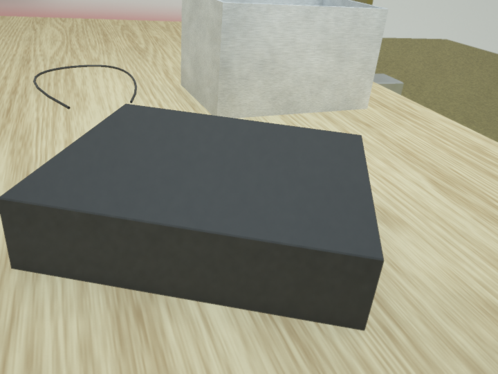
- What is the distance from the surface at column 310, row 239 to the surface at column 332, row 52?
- ~394 mm
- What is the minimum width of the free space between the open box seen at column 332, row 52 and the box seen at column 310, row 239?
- ~130 mm
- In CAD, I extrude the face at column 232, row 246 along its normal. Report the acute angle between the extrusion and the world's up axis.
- ~90 deg
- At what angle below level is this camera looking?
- ~28 deg
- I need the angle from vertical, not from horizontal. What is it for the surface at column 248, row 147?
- ~90 deg
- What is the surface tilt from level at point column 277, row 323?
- ~0 deg
